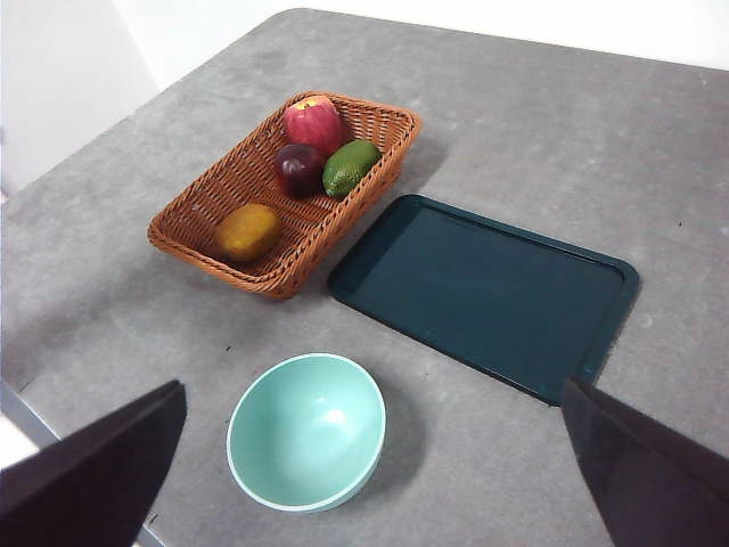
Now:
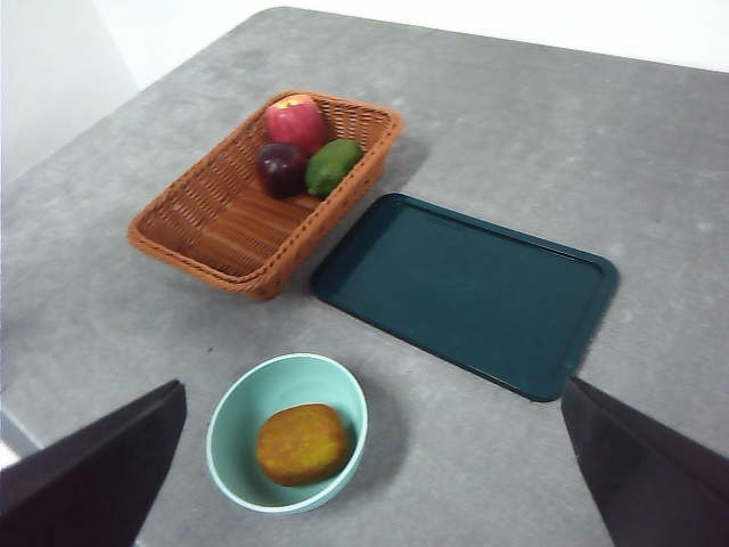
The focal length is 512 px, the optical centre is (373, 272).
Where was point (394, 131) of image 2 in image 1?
[412, 132]
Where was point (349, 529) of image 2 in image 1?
[365, 529]
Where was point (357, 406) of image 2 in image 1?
[374, 406]
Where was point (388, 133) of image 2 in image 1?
[406, 134]
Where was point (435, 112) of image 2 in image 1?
[453, 113]
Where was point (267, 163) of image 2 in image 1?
[285, 164]
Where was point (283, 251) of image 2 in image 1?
[300, 251]
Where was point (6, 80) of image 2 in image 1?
[28, 80]
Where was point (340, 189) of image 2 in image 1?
[357, 190]
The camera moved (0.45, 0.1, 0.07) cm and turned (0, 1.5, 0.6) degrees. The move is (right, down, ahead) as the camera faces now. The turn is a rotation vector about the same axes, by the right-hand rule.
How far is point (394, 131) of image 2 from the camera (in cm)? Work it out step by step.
In image 1: (412, 132)
Lens distortion: small
Corrected for the turn = (412, 132) rotated by (0, -1.5, -0.6) degrees = (397, 132)
Disparity in x = 397 - 394 = 3 px, too small to triangulate
Estimated depth ~ 57.3 cm
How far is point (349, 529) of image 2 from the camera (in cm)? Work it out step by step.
In image 1: (365, 529)
Lens distortion: small
Corrected for the turn = (365, 529) rotated by (0, -1.5, -0.6) degrees = (354, 529)
Disparity in x = 354 - 349 = 5 px, too small to triangulate
Estimated depth ~ 38.1 cm
